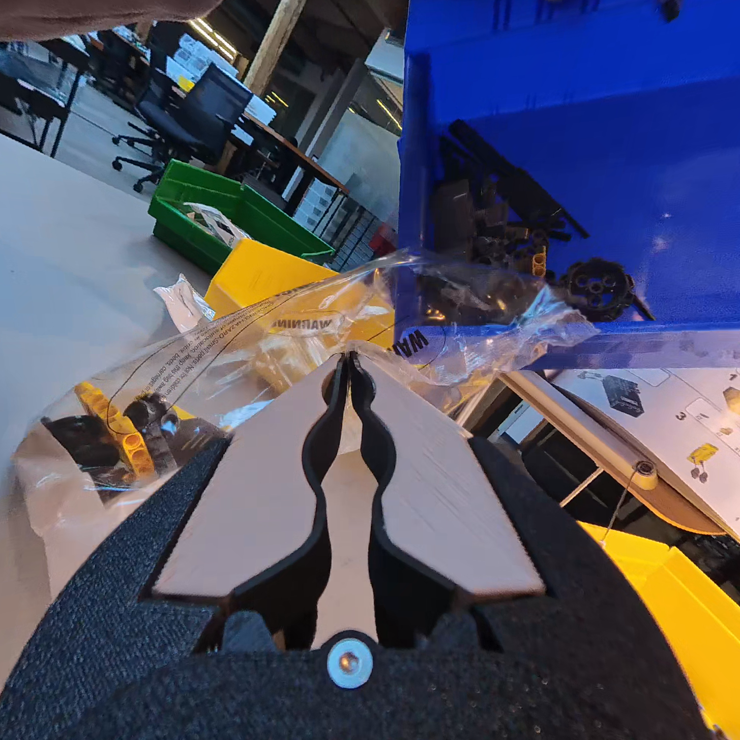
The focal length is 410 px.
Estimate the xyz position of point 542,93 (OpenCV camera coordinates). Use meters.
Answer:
(0.109, -0.174, 0.281)

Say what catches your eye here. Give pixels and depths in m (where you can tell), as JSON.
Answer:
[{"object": "yellow bin", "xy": [712, 660], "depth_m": 0.420}, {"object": "tilted blue bin", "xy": [633, 206], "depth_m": 0.261}, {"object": "clear bag", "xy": [236, 375]}]

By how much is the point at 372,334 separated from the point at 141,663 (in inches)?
4.69

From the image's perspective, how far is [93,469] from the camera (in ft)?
0.559

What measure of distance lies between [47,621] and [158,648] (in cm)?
1.8

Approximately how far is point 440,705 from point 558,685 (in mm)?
15

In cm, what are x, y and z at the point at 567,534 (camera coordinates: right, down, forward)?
(3.5, 3.0, 7.2)

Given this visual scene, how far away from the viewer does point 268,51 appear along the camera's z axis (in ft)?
16.161

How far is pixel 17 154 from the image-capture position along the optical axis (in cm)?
52.0

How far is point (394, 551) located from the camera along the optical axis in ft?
0.223

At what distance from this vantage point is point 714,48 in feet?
0.834

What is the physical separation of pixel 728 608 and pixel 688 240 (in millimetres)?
421

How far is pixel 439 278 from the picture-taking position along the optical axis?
6.65 inches

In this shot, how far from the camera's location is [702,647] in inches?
16.87

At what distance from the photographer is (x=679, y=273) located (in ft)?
0.803
